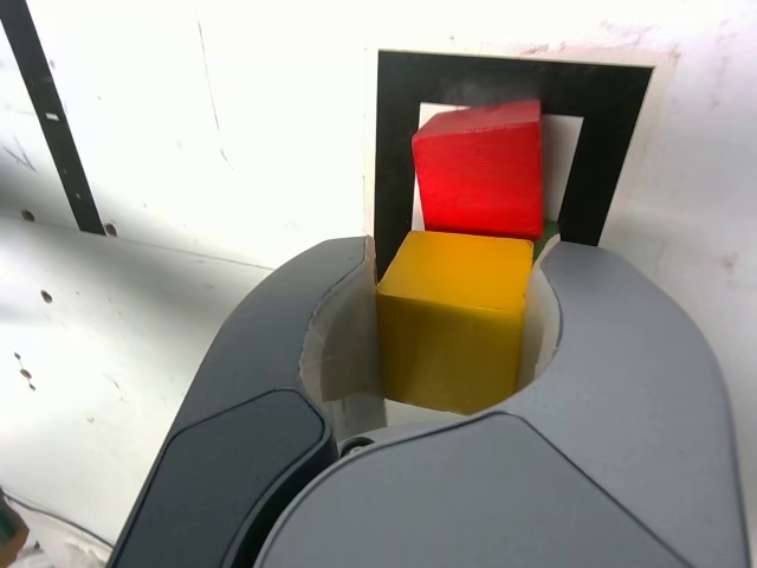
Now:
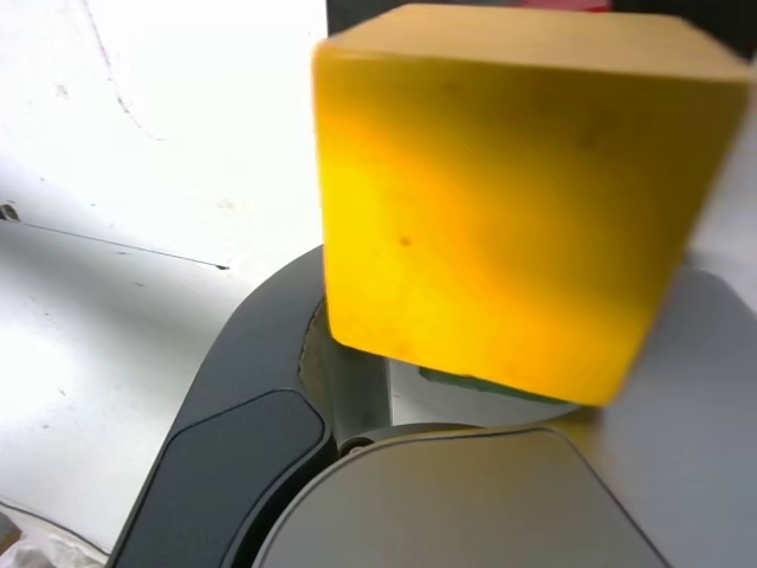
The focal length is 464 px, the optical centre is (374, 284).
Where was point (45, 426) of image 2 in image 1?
[91, 420]
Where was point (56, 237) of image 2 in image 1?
[145, 249]
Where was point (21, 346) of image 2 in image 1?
[88, 343]
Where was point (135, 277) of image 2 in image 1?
[207, 280]
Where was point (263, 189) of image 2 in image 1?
[323, 213]
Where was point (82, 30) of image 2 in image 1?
[203, 102]
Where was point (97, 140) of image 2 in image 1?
[198, 176]
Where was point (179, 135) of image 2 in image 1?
[264, 174]
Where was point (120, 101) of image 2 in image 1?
[222, 149]
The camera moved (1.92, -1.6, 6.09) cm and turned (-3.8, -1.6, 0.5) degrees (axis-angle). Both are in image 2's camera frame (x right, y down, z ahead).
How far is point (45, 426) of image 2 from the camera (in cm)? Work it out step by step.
Match in image 1: (91, 420)
Lens distortion: small
Without the rotation = (91, 420) rotated by (3.8, 1.6, -0.5) degrees = (114, 388)
Parallax in x = 114 - 45 = 69 px
Pixels from centre = 114 - 374 = -260 px
Depth = (focal length × move right - pixels from centre × move ahead) / parallax = (464 × 1.92 - (-260) × 6.09) / 69 = (890.88 - (-1583.4)) / 69 = 2474.28 / 69 = 35.9 cm
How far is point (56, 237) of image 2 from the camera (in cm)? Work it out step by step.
Match in image 1: (145, 249)
Lens distortion: small
Without the rotation = (145, 249) rotated by (3.8, 1.6, -0.5) degrees = (159, 220)
Parallax in x = 159 - 56 = 103 px
Pixels from centre = 159 - 374 = -215 px
Depth = (focal length × move right - pixels from centre × move ahead) / parallax = (464 × 1.92 - (-215) × 6.09) / 103 = (890.88 - (-1309.35)) / 103 = 2200.23 / 103 = 21.4 cm
